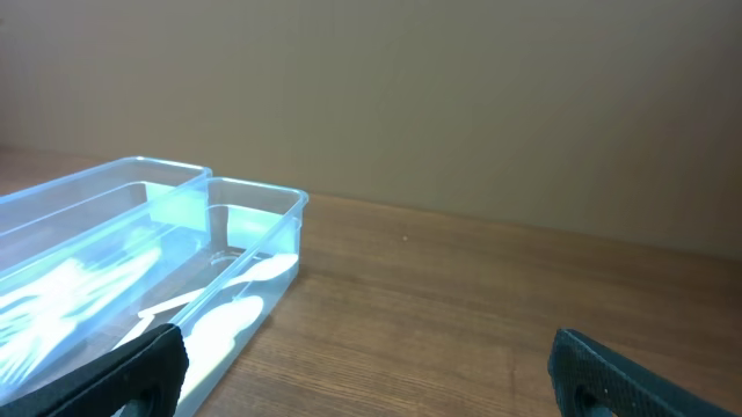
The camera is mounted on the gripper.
Side offset from my fingertips to the containers at (175, 266)?
a. 224 mm to the left b. 224 mm to the right
a
How far forward until the jaws are level with the containers at (175, 266)?
a. 801 mm b. 1328 mm c. 292 mm d. 483 mm
c
